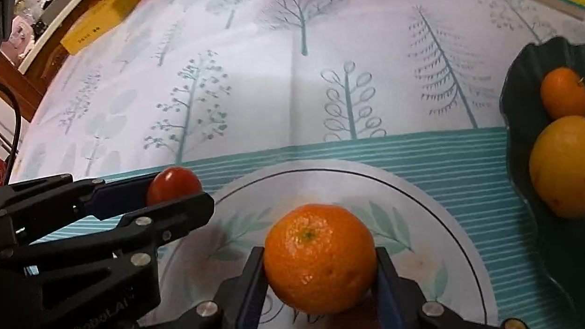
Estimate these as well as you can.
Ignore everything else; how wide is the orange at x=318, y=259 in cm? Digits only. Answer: 4.1
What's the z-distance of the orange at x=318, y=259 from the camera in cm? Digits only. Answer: 9.2
